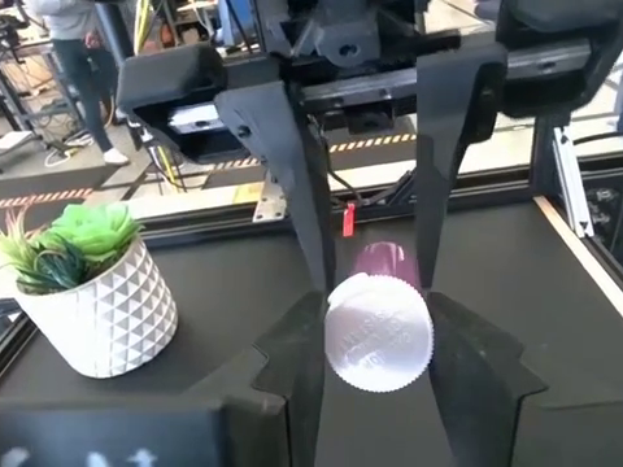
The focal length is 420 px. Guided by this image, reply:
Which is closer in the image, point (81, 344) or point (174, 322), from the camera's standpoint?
point (81, 344)

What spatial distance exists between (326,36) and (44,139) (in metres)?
4.565

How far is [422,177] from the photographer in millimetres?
141

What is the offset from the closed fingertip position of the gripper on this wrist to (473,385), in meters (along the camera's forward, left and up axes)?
(-0.035, -0.012, -0.007)

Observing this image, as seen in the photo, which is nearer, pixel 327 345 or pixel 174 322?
pixel 327 345

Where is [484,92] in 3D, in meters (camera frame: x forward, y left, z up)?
(0.144, -0.061, 0.049)

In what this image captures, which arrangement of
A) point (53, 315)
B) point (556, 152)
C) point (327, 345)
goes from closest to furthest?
point (327, 345)
point (53, 315)
point (556, 152)

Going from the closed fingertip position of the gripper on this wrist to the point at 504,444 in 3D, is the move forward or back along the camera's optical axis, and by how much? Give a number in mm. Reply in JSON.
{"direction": "back", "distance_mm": 46}

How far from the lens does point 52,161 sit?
3.693 metres

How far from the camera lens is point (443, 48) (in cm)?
15.0

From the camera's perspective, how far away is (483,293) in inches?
18.42

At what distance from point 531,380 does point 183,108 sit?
164 millimetres

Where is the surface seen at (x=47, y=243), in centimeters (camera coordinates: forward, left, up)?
(41.7, 25.3, -0.9)

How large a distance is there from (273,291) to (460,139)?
0.427m

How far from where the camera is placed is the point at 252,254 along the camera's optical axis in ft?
2.028

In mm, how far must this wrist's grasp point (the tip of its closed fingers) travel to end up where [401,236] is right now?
488

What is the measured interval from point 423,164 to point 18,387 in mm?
544

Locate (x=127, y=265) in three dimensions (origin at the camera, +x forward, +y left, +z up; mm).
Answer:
(442, 188, -33)

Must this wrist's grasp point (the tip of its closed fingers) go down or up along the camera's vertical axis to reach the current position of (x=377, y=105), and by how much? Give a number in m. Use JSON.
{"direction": "up", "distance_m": 0.073}

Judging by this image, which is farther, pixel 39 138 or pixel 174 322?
pixel 39 138

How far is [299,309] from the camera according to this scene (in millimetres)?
94

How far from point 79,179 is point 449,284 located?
336.0 cm

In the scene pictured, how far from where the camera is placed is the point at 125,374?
47.5 centimetres

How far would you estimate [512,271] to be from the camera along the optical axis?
48.8 centimetres

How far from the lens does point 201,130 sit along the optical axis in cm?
19.2

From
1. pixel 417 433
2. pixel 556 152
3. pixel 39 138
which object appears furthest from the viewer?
pixel 39 138

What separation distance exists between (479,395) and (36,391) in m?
0.549
